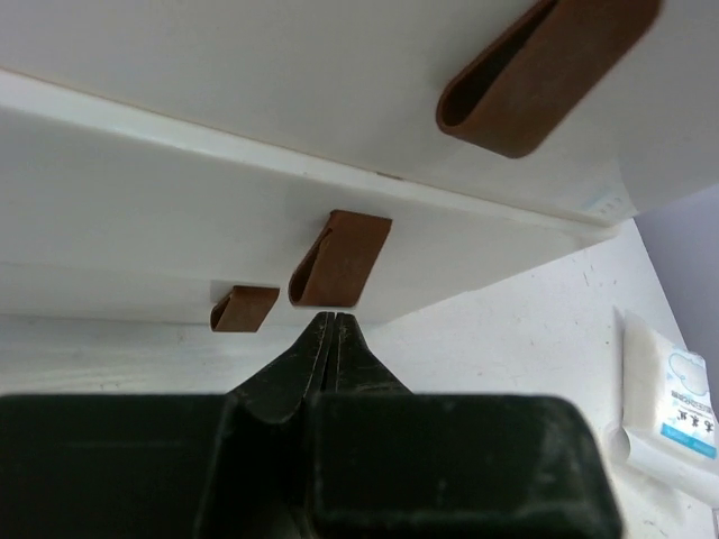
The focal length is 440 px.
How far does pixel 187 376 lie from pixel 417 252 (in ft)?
0.428

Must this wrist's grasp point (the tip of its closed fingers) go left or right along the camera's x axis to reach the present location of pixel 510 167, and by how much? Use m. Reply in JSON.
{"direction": "right", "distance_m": 0.049}

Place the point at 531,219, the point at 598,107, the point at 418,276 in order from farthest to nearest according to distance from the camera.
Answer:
the point at 418,276
the point at 531,219
the point at 598,107

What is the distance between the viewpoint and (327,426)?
3.3cm

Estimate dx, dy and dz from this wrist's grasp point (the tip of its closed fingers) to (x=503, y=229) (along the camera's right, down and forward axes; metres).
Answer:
(0.060, -0.033, 0.008)

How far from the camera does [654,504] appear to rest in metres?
0.398

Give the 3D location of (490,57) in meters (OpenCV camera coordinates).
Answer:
(0.025, -0.039, 0.078)

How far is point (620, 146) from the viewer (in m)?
0.120

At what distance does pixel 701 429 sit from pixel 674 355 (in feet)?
0.226

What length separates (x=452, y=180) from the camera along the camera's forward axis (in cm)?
12.4

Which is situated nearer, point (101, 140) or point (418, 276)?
point (101, 140)

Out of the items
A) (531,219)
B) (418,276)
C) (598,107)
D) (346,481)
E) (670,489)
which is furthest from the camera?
(670,489)

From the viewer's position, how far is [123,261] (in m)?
0.142

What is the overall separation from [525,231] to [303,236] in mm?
84

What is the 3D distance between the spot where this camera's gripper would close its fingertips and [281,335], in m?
0.109

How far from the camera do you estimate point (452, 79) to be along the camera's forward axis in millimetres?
84

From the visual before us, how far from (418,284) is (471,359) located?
14.1 cm

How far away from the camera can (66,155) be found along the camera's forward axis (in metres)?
0.088

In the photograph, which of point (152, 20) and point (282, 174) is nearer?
point (152, 20)

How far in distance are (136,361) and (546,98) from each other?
20.0 cm

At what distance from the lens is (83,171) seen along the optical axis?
94 millimetres

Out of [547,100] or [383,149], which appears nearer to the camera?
[547,100]

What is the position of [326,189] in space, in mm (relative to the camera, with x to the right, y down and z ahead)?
(-6, -21, 112)

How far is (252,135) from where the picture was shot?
0.095 m

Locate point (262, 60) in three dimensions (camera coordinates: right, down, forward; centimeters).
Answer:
(-1.5, -3.7, 7.5)

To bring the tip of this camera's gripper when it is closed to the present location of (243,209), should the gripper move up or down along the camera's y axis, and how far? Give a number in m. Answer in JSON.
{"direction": "up", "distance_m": 0.034}

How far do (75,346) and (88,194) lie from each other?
121 millimetres
